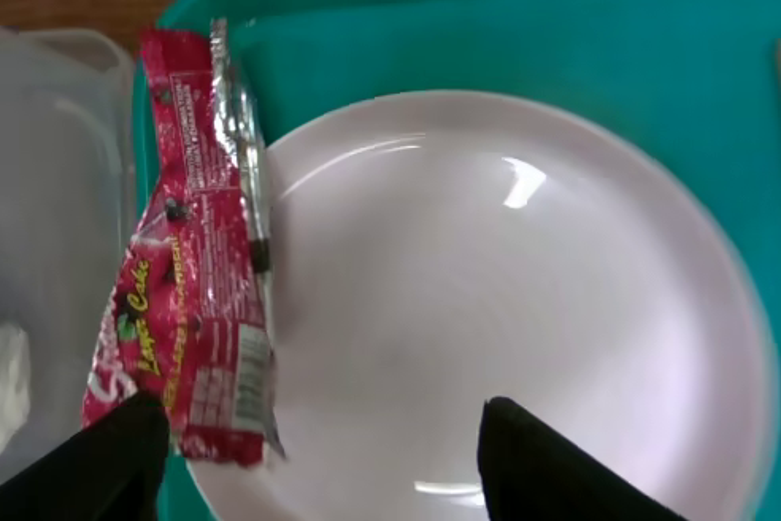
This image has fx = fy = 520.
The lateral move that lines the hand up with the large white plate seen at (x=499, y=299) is 6.1 centimetres to the right.
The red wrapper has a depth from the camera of 16.6 centimetres.
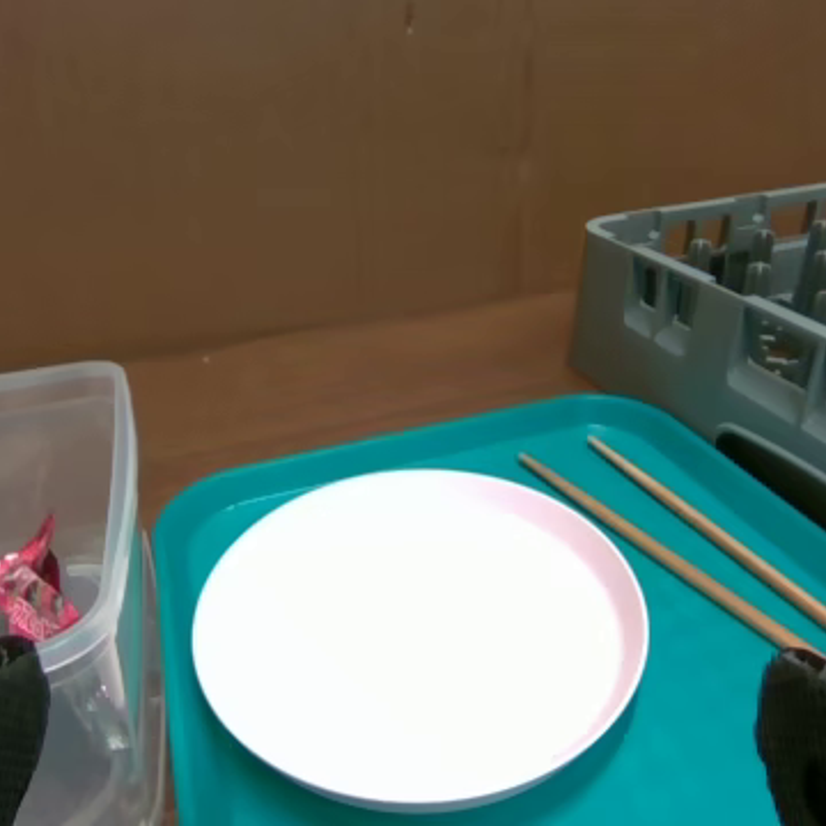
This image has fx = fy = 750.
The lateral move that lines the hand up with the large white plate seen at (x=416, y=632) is 0.5 centimetres to the right.
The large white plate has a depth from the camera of 31.6 centimetres.
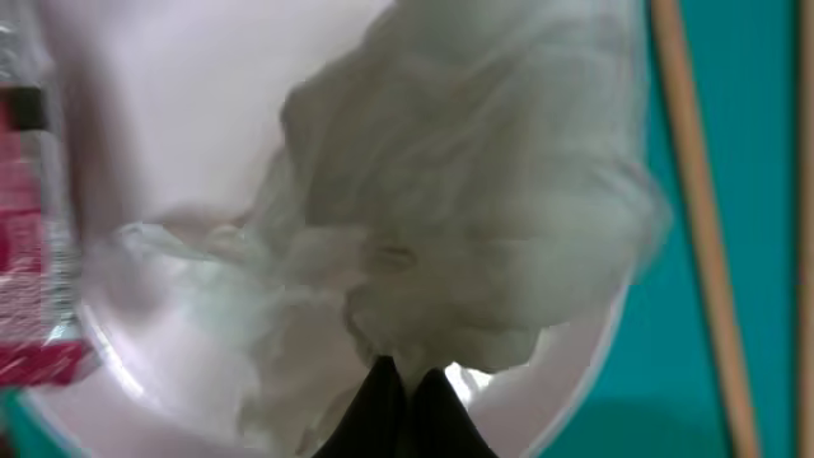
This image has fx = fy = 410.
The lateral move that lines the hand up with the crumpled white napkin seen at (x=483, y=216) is 2.5 centimetres to the right.
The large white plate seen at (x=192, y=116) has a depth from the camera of 12.6 centimetres.
